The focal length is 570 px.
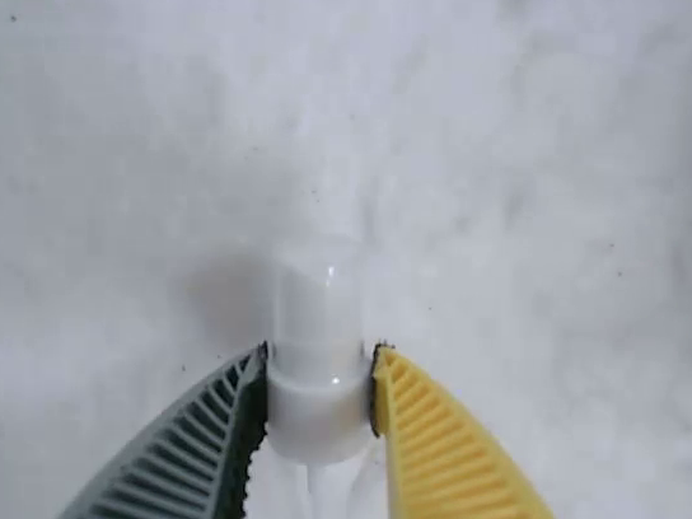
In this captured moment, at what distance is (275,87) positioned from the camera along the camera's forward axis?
141 millimetres

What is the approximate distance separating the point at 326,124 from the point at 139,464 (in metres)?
0.089

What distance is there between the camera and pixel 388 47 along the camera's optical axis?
141 millimetres

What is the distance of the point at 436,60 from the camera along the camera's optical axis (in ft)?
0.465

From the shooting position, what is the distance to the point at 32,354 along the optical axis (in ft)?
0.469

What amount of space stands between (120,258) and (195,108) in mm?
42

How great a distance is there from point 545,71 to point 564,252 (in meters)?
0.044

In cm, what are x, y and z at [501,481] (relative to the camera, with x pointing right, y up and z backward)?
(2.4, -3.5, -8.9)

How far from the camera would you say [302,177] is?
0.143 meters

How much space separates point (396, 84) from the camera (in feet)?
0.465

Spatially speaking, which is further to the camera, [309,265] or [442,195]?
[442,195]

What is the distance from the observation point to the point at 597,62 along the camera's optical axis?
14.3 cm

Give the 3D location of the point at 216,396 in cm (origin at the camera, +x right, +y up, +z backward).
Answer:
(-2.4, -2.6, -10.7)

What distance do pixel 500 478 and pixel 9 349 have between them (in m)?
0.122

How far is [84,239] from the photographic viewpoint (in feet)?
0.464

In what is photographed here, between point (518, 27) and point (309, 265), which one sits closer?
point (309, 265)
